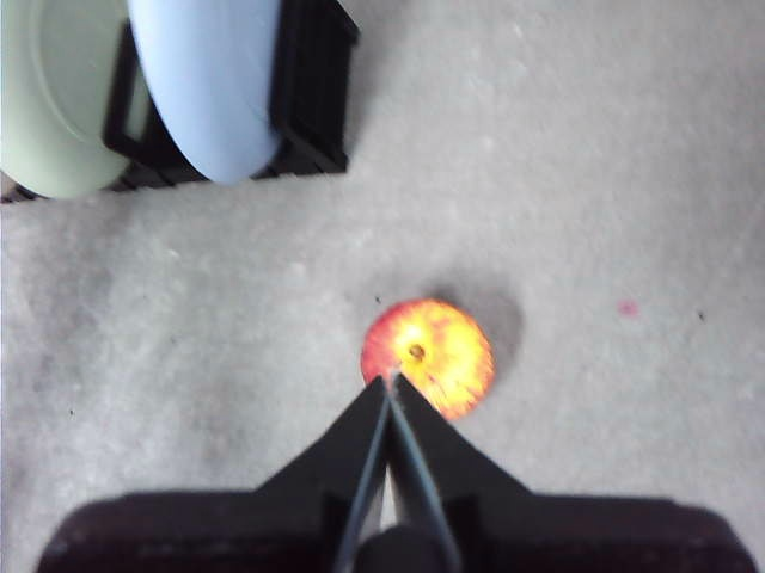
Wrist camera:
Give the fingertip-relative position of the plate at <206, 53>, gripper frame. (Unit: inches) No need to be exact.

Left: 4 in, up: 3 in, forward: 7 in

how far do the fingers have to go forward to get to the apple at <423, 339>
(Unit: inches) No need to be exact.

6 in

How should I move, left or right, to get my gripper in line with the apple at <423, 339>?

Right

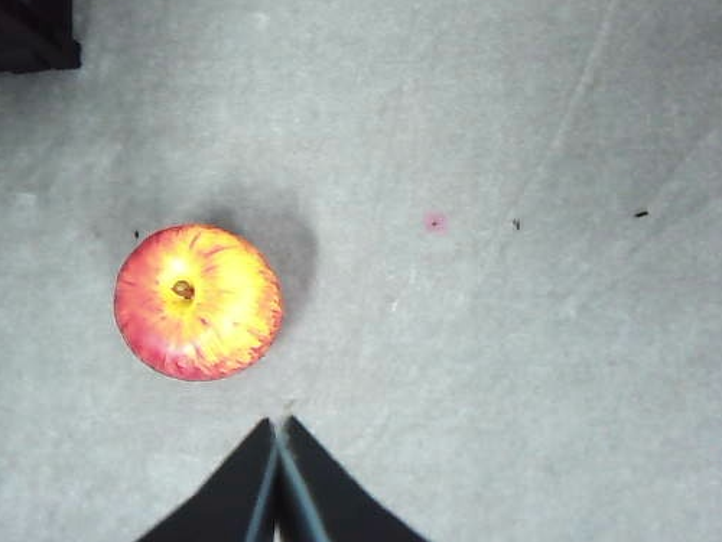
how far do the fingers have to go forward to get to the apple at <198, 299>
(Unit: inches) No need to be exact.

6 in

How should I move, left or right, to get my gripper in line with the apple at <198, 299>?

Left

